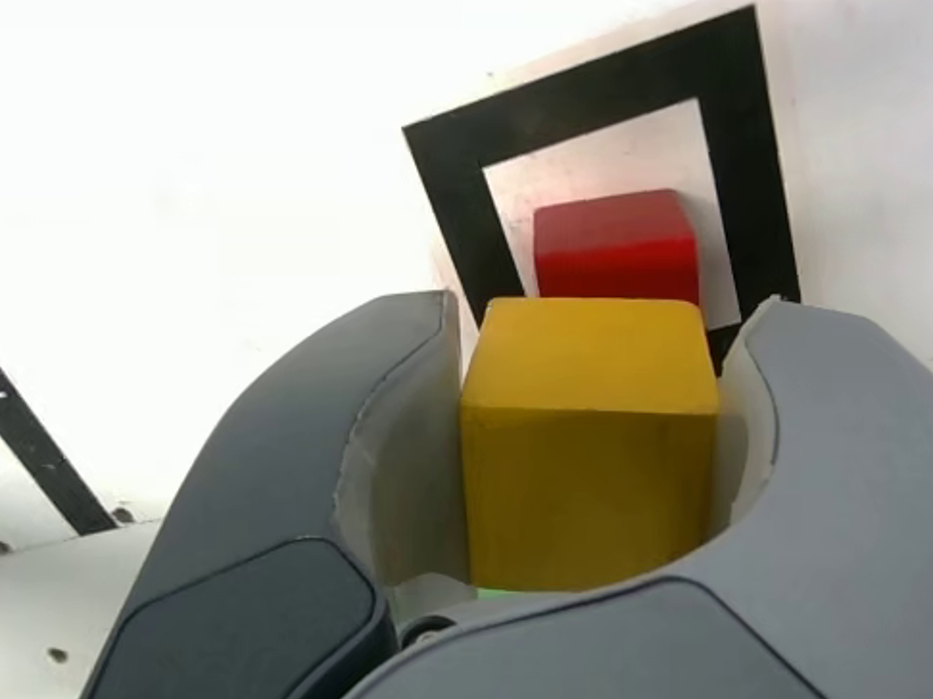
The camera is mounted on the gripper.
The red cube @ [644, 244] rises 1.7 inches from the table.
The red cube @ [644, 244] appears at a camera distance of 7.2 inches.
